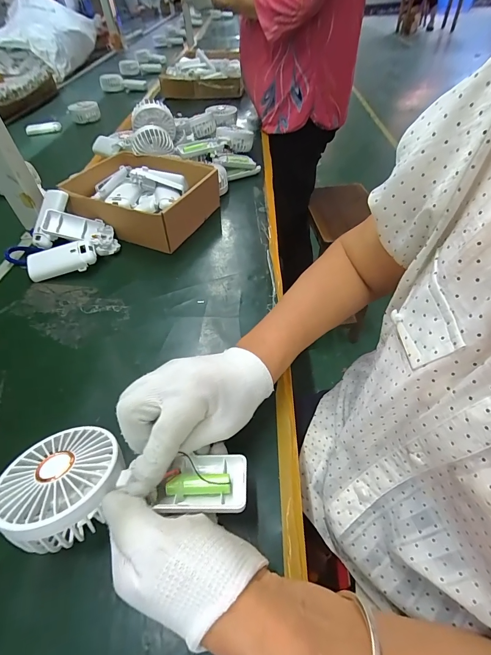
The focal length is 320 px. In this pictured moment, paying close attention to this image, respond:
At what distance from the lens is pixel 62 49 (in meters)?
1.285

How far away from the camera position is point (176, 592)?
0.576 feet

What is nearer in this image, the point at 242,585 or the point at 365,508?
the point at 242,585

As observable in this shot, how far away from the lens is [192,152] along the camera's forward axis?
643 mm

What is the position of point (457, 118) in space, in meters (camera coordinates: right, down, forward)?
(0.144, -0.142, 0.217)

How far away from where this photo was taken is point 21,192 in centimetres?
49.8

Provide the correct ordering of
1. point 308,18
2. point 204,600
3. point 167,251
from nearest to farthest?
point 204,600 < point 167,251 < point 308,18

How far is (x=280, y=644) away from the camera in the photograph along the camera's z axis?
0.561 feet

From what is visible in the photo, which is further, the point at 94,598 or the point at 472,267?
the point at 94,598

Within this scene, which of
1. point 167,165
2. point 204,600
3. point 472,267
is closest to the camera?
point 204,600

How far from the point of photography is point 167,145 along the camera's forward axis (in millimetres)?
661

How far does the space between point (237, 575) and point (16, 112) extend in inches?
55.56

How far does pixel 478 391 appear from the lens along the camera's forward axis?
7.72 inches

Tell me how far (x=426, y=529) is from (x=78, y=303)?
45.3 cm

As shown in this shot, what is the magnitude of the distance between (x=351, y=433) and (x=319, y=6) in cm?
84.3

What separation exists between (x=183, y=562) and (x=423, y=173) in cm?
30.8

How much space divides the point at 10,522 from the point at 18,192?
1.589ft

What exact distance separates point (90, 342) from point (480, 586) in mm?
423

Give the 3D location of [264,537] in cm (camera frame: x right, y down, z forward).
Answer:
(1.6, 17.3, 26.3)

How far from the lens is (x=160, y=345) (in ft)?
1.268

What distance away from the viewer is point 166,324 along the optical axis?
0.407 metres

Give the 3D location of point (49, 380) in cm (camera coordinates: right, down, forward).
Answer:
(-21.8, 5.9, 35.5)

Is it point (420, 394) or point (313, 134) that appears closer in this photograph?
point (420, 394)
